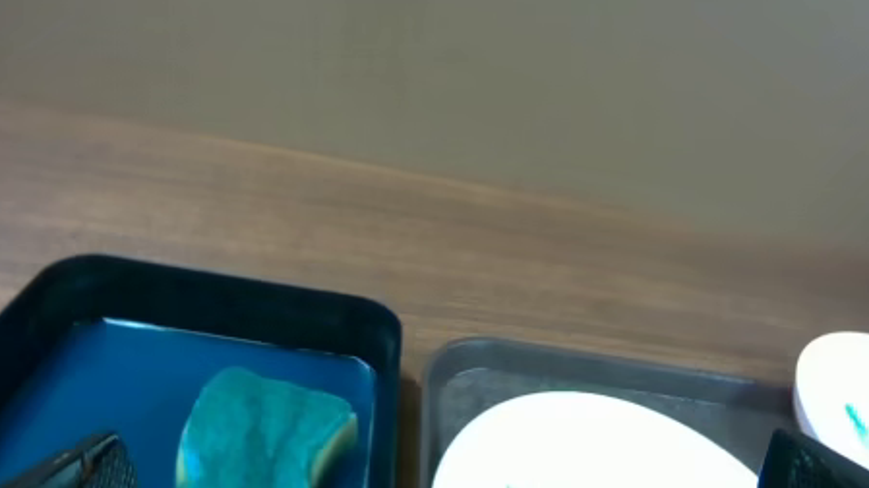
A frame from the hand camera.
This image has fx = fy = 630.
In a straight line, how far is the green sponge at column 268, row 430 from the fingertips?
Something like 19.4 centimetres.
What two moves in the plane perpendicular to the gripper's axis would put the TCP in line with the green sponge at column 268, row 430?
Move the gripper 7.7 centimetres to the left and 11.7 centimetres down.
